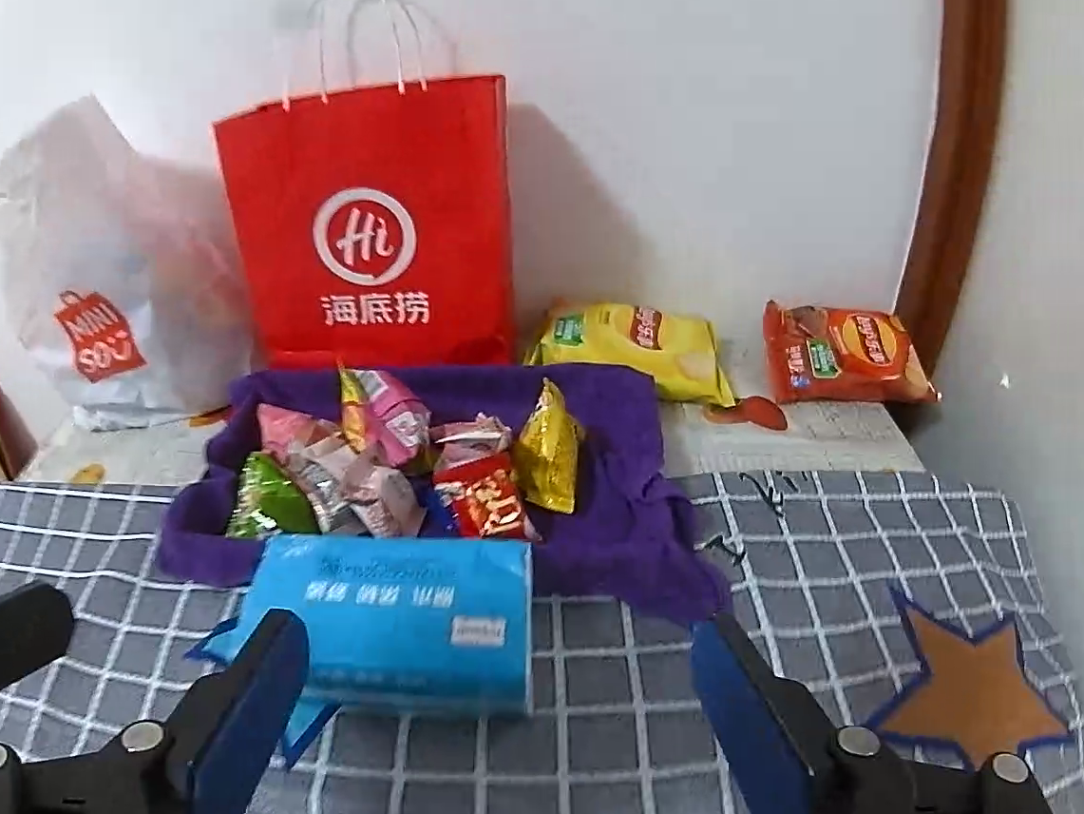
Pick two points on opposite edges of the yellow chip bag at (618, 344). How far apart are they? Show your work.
True size ~ 16.2 cm
Edges: (547, 328), (720, 367)
Size in the image = sqrt((720 - 547)**2 + (367 - 328)**2) = 177 px
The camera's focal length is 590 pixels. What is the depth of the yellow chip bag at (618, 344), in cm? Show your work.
Depth = focal length * true size / size in the image = 590 * 16.2 / 177 = 54.0 cm
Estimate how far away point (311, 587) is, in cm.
29.4
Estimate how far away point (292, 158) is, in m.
0.387
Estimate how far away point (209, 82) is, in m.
0.418
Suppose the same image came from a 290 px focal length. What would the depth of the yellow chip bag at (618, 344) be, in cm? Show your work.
Depth = focal length * true size / size in the image = 290 * 16.2 / 177 = 26.5 cm
